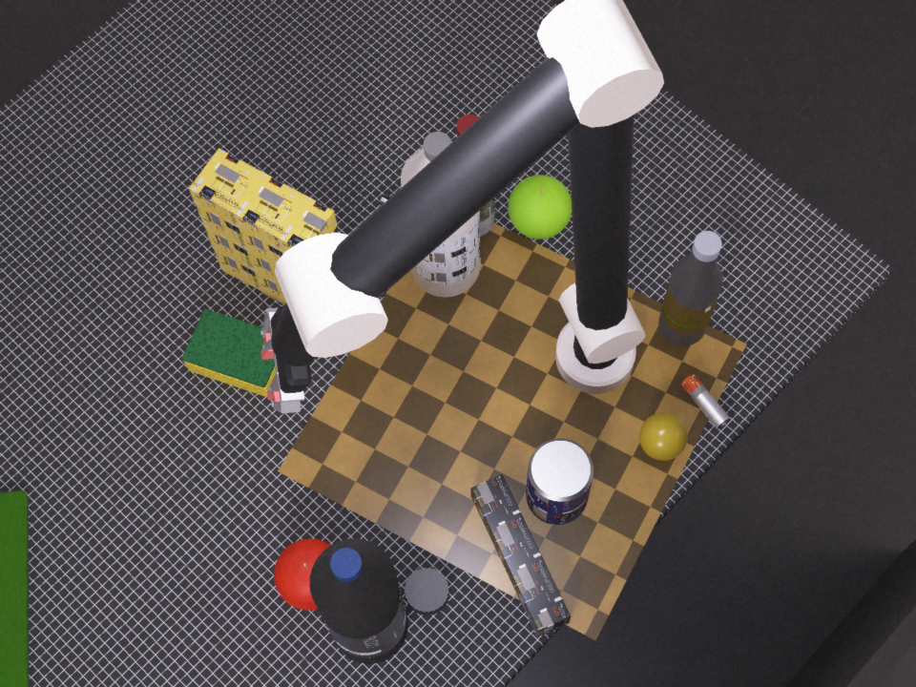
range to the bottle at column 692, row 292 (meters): 1.70
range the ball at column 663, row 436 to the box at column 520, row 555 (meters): 0.22
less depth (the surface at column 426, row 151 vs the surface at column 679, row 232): surface at column 426, row 151
